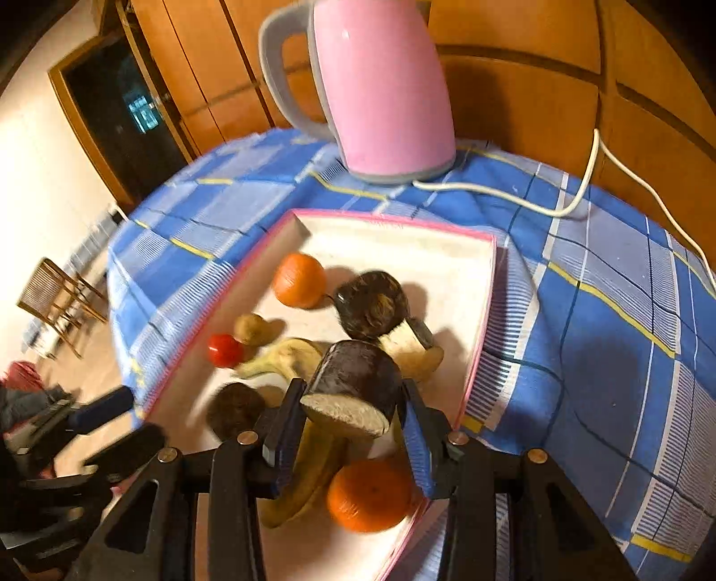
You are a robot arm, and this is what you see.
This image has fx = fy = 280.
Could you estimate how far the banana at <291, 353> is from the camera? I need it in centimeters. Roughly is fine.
about 16 cm
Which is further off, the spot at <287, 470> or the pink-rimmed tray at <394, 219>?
the pink-rimmed tray at <394, 219>
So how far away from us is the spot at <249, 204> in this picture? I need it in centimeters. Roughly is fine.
about 36 cm
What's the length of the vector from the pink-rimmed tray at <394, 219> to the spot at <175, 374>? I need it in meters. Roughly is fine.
about 0.21 m
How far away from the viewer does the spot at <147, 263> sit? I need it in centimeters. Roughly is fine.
about 35 cm
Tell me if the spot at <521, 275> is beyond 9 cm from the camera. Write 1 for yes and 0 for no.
1
